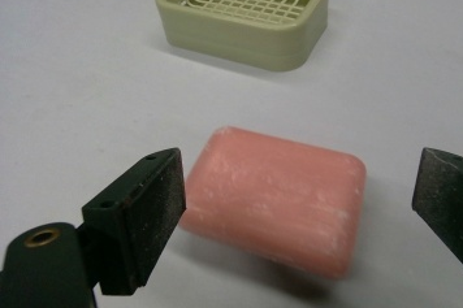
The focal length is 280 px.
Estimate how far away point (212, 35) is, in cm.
20.6
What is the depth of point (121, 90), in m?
0.20
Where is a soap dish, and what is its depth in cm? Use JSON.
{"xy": [260, 31], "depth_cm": 18.8}
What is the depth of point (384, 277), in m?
0.12
